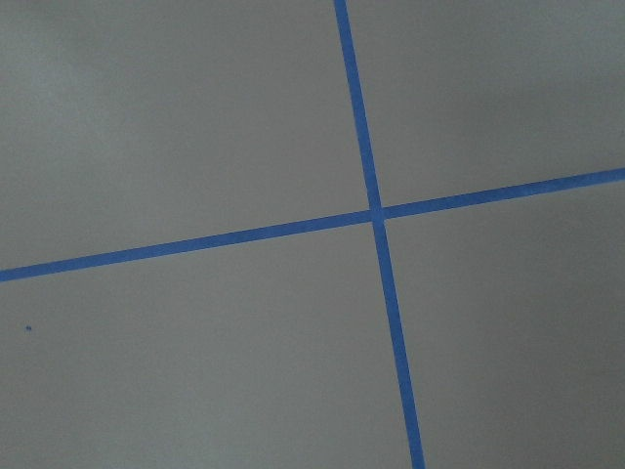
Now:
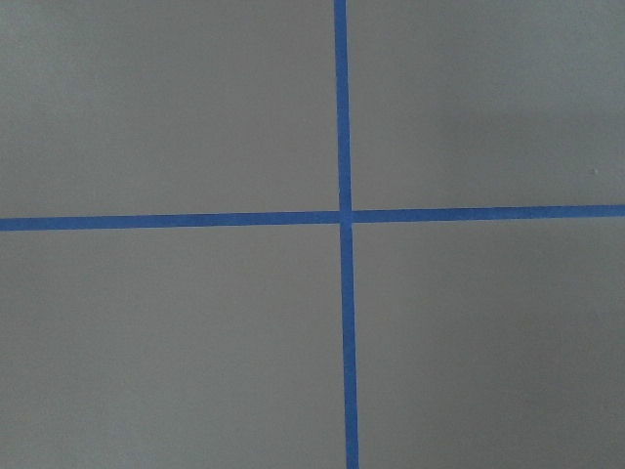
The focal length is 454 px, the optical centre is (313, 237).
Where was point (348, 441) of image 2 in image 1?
[409, 430]
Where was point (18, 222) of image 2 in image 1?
[79, 262]
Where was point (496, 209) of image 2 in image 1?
[526, 185]
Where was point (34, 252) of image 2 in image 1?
[97, 287]
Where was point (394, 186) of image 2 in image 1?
[419, 178]
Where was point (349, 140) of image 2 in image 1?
[369, 140]
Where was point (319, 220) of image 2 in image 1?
[352, 221]
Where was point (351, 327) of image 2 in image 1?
[396, 320]
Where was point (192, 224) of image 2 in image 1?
[234, 242]
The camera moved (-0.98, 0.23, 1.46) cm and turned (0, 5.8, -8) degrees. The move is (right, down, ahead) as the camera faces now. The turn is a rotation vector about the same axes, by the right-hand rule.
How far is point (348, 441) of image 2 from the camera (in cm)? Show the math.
In image 1: (409, 430)
Lens distortion: small
Without the rotation = (409, 430) rotated by (0, -5.8, 8) degrees = (335, 436)
Parallax in x = 335 - 348 = -13 px
Pixels from centre = 335 - 313 = 22 px
Depth = (focal length × move right - pixels from centre × move ahead) / parallax = (454 × (-0.98) - 22 × 1.46) / (-13) = (-444.92 - 32.12) / (-13) = -477.04 / (-13) = 36.7 cm
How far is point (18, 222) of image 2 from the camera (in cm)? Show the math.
In image 1: (79, 262)
Lens distortion: small
Without the rotation = (79, 262) rotated by (0, -5.8, 8) degrees = (16, 225)
Parallax in y = 225 - 222 = 3 px, too small to triangulate
Depth ≈ 35.8 cm
